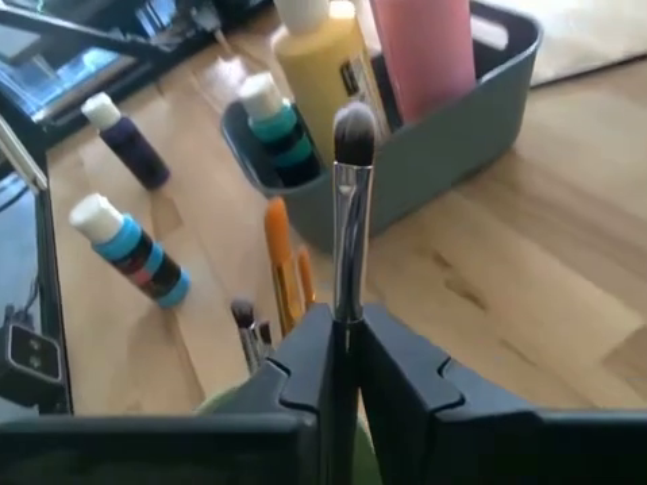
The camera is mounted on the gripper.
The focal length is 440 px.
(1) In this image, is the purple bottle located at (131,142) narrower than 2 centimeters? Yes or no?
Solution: No
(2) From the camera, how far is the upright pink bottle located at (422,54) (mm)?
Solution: Roughly 253 millimeters
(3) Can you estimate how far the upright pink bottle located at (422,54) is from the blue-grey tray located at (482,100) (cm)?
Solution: Roughly 4.6 centimeters
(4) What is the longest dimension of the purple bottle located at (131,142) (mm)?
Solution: Roughly 104 millimeters
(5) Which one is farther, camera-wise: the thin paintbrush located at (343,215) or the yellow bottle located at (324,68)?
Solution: The yellow bottle
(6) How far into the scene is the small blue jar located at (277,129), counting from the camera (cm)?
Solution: Roughly 31.0 centimeters
